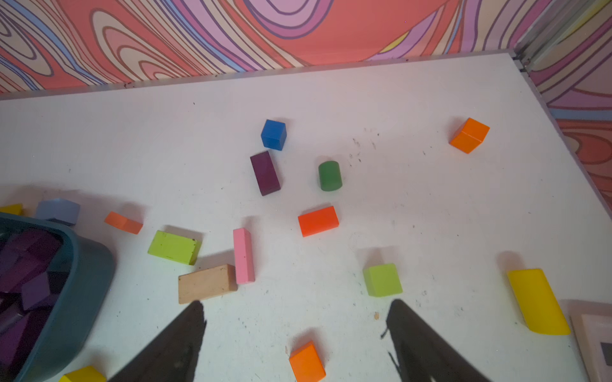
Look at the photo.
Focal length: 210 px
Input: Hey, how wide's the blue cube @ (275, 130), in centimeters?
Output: 3.6 cm
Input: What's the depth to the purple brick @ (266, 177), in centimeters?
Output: 31.3 cm
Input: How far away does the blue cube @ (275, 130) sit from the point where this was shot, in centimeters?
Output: 32.6 cm
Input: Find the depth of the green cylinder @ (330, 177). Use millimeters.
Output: 295 mm
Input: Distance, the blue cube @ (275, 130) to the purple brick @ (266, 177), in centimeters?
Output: 6.9 cm
